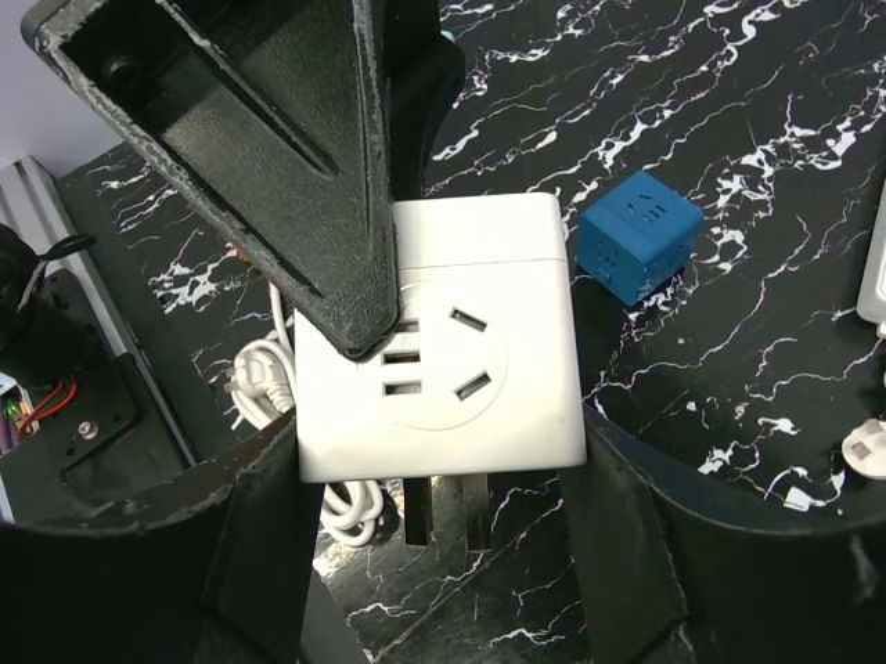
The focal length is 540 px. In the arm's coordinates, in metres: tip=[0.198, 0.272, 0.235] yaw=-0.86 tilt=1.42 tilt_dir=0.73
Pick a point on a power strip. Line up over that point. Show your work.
Power strip: at (472, 390)
Spot straight below the gripper: (442, 408)
Gap right in the picture ≈ 0.012 m
Gap up in the picture ≈ -0.013 m (as if seen from straight overhead; perspective puts the point's pixel above the landing spot)
Picture right, in the arm's axes = (cos(yaw), sin(yaw)) = (cos(-0.86), sin(-0.86)) = (0.652, -0.758)
Picture up, in the arm's axes = (-sin(yaw), cos(yaw)) = (0.758, 0.652)
Move = gap right · picture right + gap up · picture up = 0.012 · (0.652, -0.758) + (-0.013) · (0.758, 0.652) = (-0.002, -0.018) m
Target = tip + move = (0.198, 0.272) + (-0.002, -0.018) = (0.196, 0.254) m
Length of the move = √((-0.002)² + (-0.018)²) = 0.018 m
Already lined up (within 0.02 m)? 0.018 < 0.02, so yes
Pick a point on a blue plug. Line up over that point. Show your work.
Blue plug: at (638, 234)
Spot straight below the gripper: (442, 408)
Gap right in the picture ≈ 0.104 m
Gap up in the picture ≈ 0.182 m
Picture right, in the arm's axes = (cos(yaw), sin(yaw)) = (cos(-0.86), sin(-0.86)) = (0.652, -0.758)
Picture up, in the arm's axes = (-sin(yaw), cos(yaw)) = (0.758, 0.652)
Move = gap right · picture right + gap up · picture up = 0.104 · (0.652, -0.758) + 0.182 · (0.758, 0.652) = (0.206, 0.040) m
Target = tip + move = (0.198, 0.272) + (0.206, 0.040) = (0.404, 0.312) m
Length of the move = √(0.206² + 0.040²) = 0.210 m
Already lined up (within 0.02 m)? 0.210 ≥ 0.02, so no
